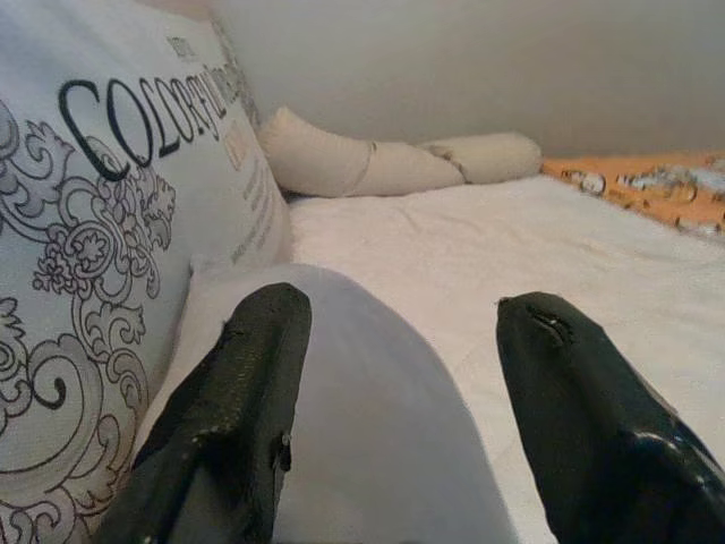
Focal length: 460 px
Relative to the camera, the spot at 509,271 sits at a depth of 0.75 m.
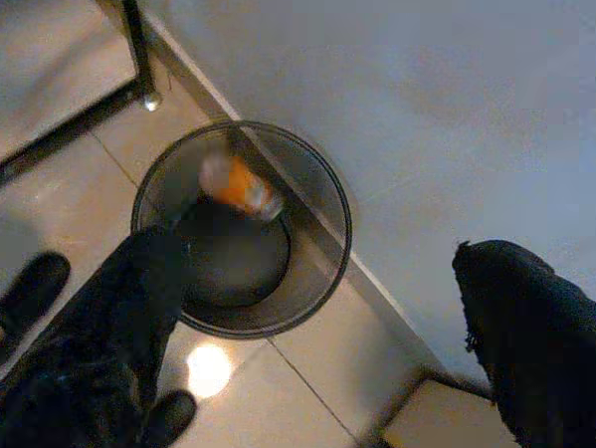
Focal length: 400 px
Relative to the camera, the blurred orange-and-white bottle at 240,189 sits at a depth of 0.59 m.
